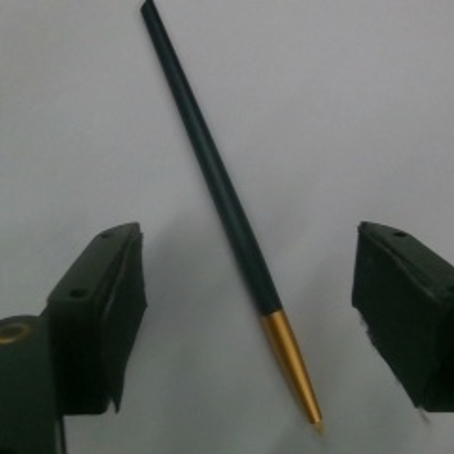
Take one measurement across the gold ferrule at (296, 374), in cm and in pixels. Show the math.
Real size: about 3.8 cm
Opposite edges: (272, 314), (316, 425)
Size in the image = sqrt((316 - 272)^2 + (425 - 314)^2) = 119 px
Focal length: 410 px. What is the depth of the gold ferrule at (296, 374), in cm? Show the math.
Depth = focal length * real size / size in the image = 410 * 3.8 / 119 = 13.1 cm
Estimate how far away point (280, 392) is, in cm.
13.2
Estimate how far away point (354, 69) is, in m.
0.149
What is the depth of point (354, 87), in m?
0.149
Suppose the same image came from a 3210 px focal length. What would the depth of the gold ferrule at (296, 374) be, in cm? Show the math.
Depth = focal length * real size / size in the image = 3210 * 3.8 / 119 = 102.5 cm
